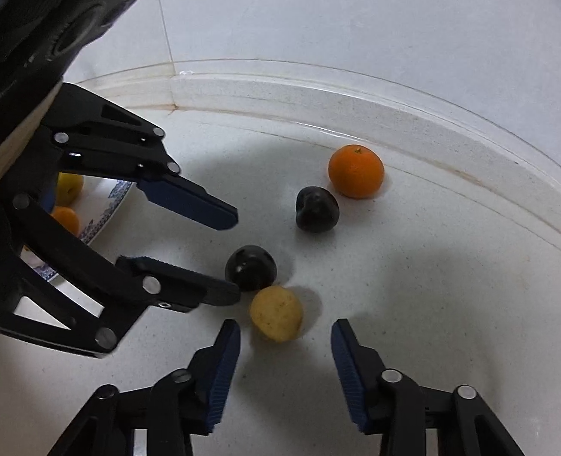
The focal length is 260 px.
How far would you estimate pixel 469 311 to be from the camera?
0.14 metres

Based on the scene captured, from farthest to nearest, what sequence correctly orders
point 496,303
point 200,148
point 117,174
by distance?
1. point 200,148
2. point 496,303
3. point 117,174

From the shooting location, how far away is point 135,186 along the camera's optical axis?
0.706 feet

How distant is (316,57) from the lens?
0.21 meters

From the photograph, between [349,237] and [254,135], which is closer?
[349,237]

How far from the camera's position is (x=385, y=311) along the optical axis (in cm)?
14.1

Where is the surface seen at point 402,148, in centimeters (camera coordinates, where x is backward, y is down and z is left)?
(-22.5, -7.8, -11.5)

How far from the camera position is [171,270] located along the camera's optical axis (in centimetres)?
10.0

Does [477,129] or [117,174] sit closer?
[117,174]

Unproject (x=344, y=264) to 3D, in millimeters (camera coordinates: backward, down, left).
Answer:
(-161, 22, -40)

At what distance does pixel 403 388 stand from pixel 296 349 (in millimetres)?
74

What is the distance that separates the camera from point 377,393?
0.218 ft

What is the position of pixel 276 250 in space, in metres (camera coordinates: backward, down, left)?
(-0.169, 0.014, 0.002)

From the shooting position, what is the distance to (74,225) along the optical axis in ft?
0.56

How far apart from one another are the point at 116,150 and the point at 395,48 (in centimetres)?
21.6

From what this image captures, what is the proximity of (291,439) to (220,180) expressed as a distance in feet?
0.62

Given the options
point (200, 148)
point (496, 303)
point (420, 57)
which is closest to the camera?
point (496, 303)

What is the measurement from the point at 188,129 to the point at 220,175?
0.330 feet

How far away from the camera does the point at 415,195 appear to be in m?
0.20

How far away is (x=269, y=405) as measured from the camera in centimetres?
11.3

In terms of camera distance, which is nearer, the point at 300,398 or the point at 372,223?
the point at 300,398

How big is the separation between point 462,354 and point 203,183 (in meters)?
0.23

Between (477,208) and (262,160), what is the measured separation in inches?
7.73
